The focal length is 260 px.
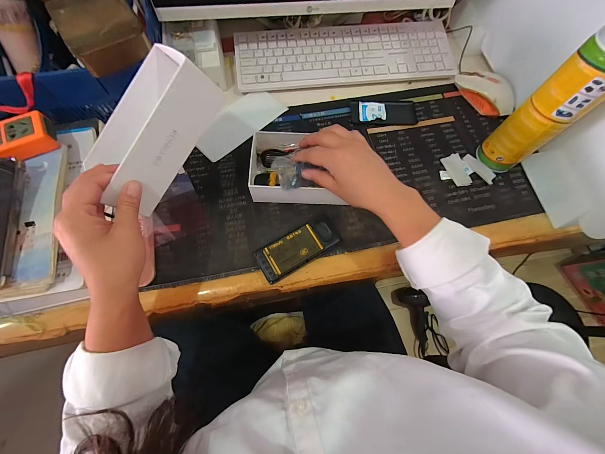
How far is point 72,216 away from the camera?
0.745ft

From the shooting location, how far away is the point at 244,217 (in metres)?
0.403

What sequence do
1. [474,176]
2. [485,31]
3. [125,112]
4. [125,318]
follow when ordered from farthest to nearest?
1. [485,31]
2. [474,176]
3. [125,112]
4. [125,318]

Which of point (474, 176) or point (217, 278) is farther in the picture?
point (474, 176)

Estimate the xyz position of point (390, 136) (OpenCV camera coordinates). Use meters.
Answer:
(0.160, -0.165, 0.467)

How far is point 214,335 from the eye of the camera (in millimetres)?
562

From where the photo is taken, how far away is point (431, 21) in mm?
541

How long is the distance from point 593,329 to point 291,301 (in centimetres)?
125.3

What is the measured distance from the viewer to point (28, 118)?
363mm

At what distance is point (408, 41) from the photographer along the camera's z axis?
20.28 inches

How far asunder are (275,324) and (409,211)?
18.36 inches

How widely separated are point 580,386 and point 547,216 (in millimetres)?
329

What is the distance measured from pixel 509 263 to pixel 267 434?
1.325 m

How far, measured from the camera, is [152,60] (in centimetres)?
30.9

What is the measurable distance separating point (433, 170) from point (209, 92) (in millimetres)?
367

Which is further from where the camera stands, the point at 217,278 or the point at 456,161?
the point at 456,161

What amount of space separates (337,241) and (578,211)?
15.18 inches

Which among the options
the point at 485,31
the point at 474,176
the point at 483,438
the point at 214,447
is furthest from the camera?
the point at 485,31

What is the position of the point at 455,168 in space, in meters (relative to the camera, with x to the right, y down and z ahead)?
(0.259, -0.100, 0.436)

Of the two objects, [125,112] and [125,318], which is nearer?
[125,318]

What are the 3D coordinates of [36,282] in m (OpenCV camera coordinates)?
(-0.332, 0.070, 0.321)

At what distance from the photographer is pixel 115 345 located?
0.835 ft

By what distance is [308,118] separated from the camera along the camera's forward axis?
1.563 feet
